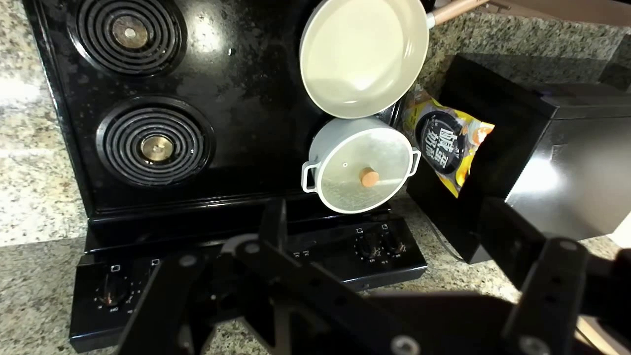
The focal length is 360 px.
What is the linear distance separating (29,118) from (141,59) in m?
0.27

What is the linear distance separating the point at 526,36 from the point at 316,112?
657 mm

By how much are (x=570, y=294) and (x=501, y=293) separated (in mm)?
1028

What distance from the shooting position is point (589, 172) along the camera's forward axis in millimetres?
923

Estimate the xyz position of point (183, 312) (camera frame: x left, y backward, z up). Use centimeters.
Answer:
(3.2, -8.7, -3.2)

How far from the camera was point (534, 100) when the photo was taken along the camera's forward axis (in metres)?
0.77

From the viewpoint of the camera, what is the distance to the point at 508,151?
0.84 metres

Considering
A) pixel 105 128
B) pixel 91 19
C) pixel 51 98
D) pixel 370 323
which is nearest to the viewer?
pixel 370 323

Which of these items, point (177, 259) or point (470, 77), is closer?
point (177, 259)

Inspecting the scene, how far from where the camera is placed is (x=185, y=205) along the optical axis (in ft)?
2.98

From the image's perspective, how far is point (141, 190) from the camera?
840 millimetres

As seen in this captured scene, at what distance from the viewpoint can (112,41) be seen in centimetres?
64.2

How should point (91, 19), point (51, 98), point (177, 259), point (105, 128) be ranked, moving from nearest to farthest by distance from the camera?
1. point (177, 259)
2. point (91, 19)
3. point (51, 98)
4. point (105, 128)

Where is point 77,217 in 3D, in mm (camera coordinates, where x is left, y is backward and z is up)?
(589, -886, -95)

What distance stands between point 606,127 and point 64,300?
1.26 metres

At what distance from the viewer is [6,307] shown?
2.432 ft

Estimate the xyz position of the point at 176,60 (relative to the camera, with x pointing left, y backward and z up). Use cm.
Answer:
(27.5, -70.5, 22.9)

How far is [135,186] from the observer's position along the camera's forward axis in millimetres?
827

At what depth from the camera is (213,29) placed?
69.8 centimetres

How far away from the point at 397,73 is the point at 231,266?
0.82 metres

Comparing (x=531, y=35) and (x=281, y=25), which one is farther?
(x=531, y=35)

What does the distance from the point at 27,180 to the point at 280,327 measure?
0.93m
